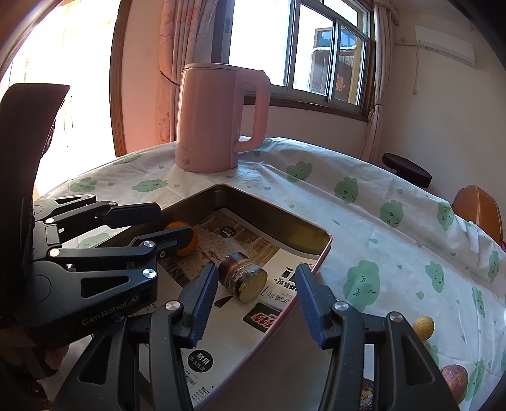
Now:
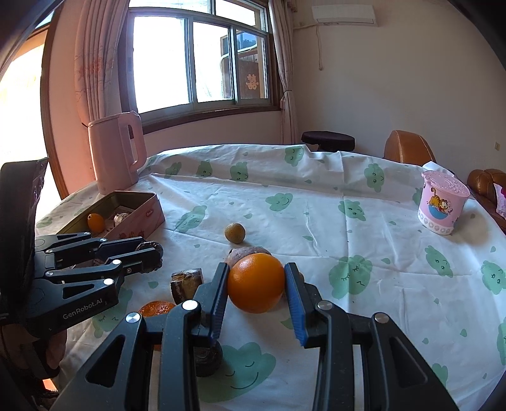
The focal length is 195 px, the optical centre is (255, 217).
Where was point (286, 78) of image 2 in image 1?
[381, 91]
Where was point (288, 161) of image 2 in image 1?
[440, 221]
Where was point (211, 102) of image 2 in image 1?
[305, 92]
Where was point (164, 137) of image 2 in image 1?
[251, 114]
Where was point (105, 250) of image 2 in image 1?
moved
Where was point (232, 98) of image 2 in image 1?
[326, 95]
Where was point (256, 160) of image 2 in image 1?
[411, 205]
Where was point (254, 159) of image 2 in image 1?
[409, 203]
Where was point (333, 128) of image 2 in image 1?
[413, 158]
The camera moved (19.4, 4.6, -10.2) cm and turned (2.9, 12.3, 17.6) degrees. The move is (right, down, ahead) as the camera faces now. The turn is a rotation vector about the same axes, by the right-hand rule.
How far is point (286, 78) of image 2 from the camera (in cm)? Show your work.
Same point in image 1: (381, 91)
Lens distortion: too large to triangulate
Estimated depth ≈ 182.0 cm
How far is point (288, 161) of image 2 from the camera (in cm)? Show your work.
Same point in image 1: (440, 221)
Lens distortion: too large to triangulate
Estimated depth ≈ 39.3 cm
